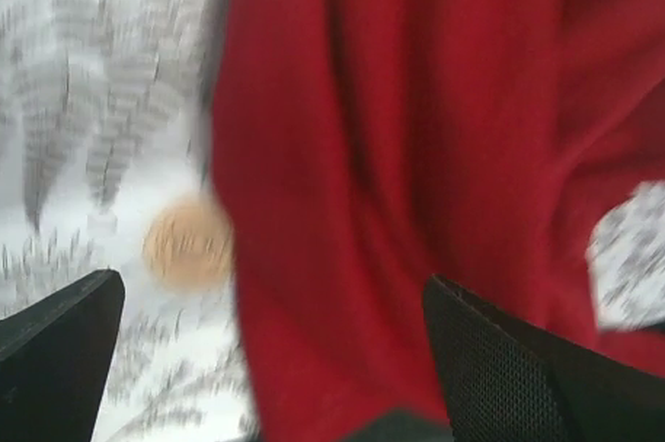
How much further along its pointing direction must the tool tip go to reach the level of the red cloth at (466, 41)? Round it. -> 0.06 m
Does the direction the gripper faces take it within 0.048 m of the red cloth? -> no
